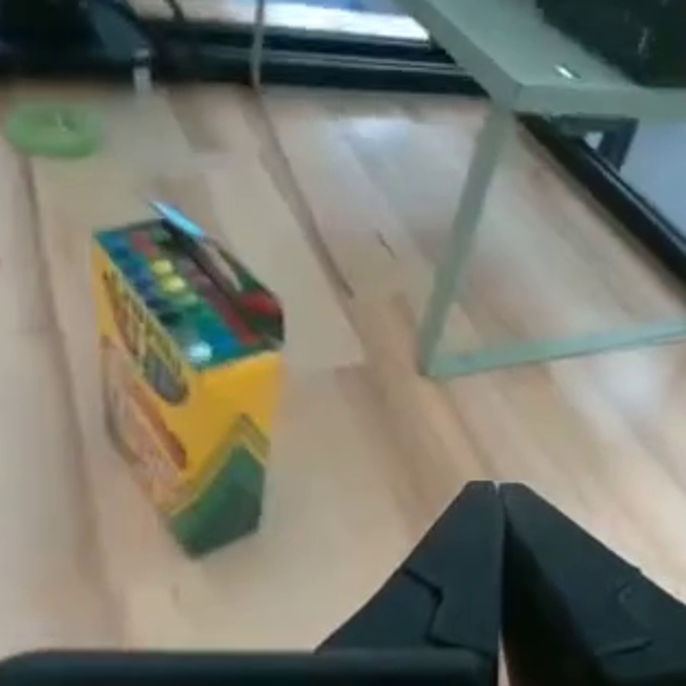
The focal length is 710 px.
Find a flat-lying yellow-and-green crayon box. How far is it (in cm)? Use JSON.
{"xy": [186, 309], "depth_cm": 20.9}
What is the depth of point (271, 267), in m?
0.393
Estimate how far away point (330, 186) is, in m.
0.470
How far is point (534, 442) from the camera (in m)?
0.348
